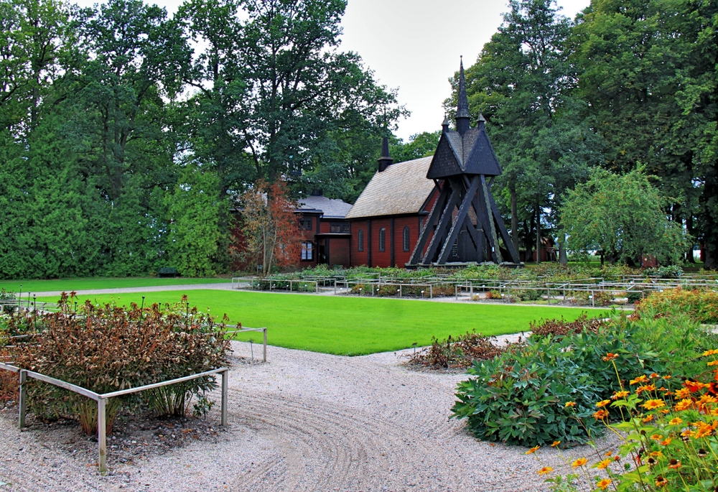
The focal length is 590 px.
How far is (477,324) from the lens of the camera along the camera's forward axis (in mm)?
14398

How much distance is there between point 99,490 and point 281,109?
37.6m

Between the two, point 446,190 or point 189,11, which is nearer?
point 446,190

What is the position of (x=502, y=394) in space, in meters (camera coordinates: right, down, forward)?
(1.40, 1.45, 5.79)

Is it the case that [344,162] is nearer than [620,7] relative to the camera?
No

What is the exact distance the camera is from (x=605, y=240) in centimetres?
2756

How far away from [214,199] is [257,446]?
36746 millimetres

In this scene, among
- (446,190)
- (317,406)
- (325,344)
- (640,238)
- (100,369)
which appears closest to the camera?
(100,369)

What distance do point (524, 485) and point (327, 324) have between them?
34.4ft

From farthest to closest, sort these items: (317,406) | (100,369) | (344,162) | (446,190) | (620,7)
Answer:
1. (344,162)
2. (620,7)
3. (446,190)
4. (317,406)
5. (100,369)

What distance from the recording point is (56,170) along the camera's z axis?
39500 mm

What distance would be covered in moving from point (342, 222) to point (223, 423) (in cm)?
4324

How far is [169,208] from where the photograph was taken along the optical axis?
41406 millimetres

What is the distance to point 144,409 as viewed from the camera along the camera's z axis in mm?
6457

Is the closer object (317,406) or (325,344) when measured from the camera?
(317,406)

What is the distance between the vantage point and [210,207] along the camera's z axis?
133 feet

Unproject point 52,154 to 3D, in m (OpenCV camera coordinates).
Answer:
(-20.34, -6.09, 39.34)

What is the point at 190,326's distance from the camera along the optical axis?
7.01m

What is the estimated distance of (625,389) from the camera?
6414mm

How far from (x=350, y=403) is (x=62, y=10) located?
4489 centimetres

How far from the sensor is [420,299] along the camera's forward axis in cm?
2245

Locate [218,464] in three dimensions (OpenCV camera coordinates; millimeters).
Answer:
(-1227, 1909, 5191)

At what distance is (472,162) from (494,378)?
26048 millimetres
